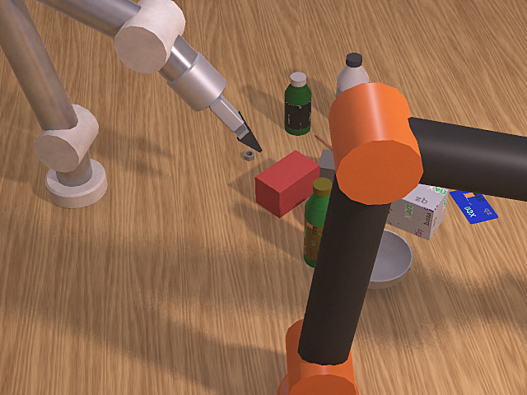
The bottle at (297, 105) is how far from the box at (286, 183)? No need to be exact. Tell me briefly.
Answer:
Close to 0.2 m.
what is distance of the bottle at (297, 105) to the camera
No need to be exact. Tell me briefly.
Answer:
Looks like 1.7 m.
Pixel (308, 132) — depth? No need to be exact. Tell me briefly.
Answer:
About 1.7 m.
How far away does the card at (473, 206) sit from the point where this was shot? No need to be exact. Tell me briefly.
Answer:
Maybe 1.6 m.
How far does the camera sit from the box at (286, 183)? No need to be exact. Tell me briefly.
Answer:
About 1.5 m from the camera.
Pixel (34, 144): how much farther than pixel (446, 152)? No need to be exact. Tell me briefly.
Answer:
0.6 m farther.
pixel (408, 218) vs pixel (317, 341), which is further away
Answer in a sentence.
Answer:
Pixel (408, 218) is more distant.
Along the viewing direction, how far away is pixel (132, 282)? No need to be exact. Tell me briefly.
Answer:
1.4 m or so.
